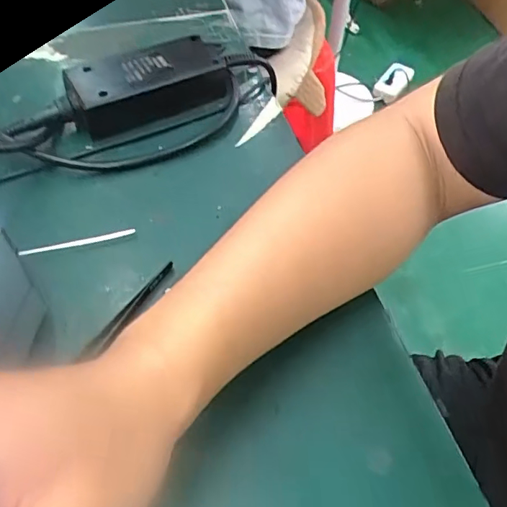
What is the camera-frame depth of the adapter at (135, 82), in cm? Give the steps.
Edges: (70, 106), (225, 64)
Physical size parallel to the image plane ≈ 12.5 cm
Size in the image = sqrt((225 - 70)^2 + (106 - 64)^2) = 161 px
Focal length ≈ 520 px
Depth = focal length * physical size / size in the image = 520 * 12.5 / 161 = 40.4 cm
